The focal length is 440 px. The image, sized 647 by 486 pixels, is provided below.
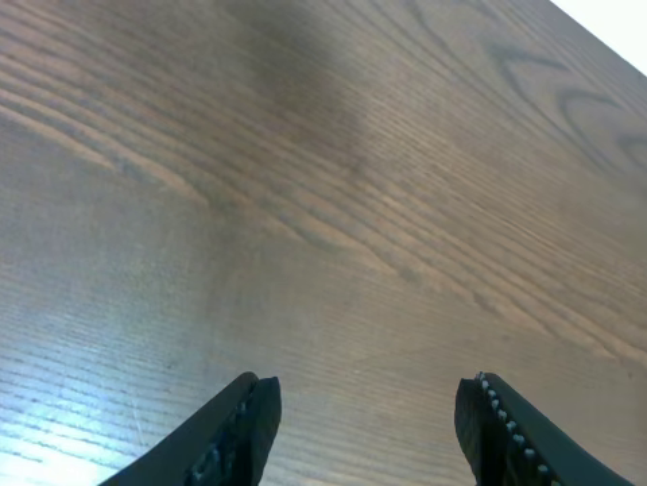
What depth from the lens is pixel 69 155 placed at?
295 mm

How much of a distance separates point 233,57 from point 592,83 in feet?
1.30

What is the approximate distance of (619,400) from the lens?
440mm

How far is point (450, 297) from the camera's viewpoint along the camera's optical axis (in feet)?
1.25

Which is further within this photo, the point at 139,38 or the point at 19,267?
the point at 139,38

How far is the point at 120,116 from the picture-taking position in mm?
307

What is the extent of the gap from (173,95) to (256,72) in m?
0.06

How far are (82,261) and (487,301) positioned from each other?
12.67 inches

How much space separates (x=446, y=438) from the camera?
0.37 metres

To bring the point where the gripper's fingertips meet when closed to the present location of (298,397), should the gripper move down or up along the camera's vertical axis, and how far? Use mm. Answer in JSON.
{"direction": "down", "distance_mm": 81}

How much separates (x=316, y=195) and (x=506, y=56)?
25.4 cm

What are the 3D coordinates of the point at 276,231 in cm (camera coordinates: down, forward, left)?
(-0.9, 33.4, 3.4)

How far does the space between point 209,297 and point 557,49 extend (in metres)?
0.44

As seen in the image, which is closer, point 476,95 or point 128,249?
point 128,249

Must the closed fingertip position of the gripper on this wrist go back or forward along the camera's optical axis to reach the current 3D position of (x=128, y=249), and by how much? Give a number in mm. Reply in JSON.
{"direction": "forward", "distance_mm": 207}

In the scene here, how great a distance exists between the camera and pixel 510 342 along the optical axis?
0.40 metres

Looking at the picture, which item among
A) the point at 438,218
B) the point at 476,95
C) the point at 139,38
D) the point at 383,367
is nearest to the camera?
the point at 139,38

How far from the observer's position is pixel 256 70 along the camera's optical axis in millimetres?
339

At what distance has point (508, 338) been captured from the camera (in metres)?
0.40

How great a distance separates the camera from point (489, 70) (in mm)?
416

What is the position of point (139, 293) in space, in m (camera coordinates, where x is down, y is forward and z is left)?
(0.033, 0.301, 0.120)

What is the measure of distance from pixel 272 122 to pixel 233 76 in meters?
0.04

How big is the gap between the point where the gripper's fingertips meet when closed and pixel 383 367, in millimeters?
270

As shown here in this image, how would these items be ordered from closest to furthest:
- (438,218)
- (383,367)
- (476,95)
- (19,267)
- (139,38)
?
(19,267) < (139,38) < (383,367) < (438,218) < (476,95)

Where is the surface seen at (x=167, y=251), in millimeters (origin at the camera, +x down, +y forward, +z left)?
(6, 309, 104)

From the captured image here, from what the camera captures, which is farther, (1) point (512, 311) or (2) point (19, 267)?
(1) point (512, 311)

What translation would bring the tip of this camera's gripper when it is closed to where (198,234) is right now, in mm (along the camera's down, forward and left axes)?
(-40, 222, 95)
